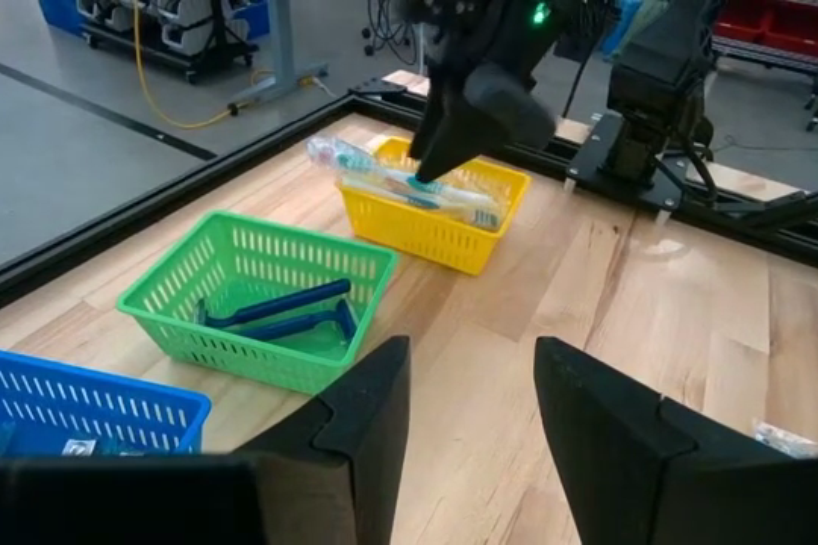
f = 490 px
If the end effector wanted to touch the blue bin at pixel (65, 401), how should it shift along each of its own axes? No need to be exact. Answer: Go 21 centimetres left, 10 centimetres down and 13 centimetres forward.
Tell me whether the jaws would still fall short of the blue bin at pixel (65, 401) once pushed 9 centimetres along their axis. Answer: Yes
